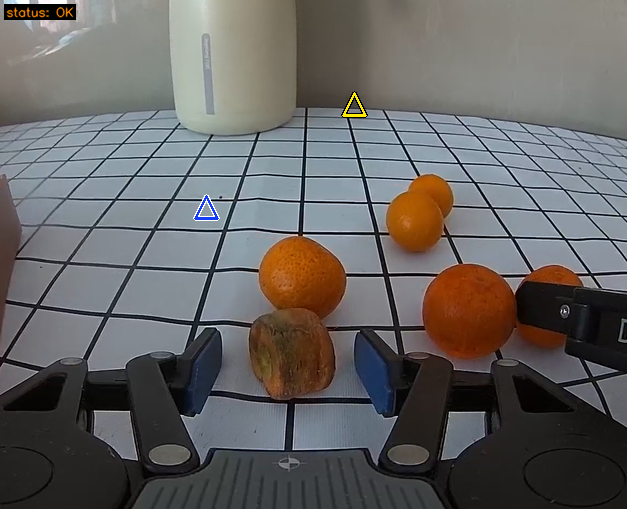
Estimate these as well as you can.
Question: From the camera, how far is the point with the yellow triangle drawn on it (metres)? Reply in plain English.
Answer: The z-distance from the camera to the point with the yellow triangle drawn on it is 0.505 metres.

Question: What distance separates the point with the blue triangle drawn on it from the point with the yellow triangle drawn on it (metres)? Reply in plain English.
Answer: The 3D distance between the point with the blue triangle drawn on it and the point with the yellow triangle drawn on it comes to 0.309 metres.

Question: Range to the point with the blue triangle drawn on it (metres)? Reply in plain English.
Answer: In this image, the depth of the point with the blue triangle drawn on it is roughly 0.276 metres.

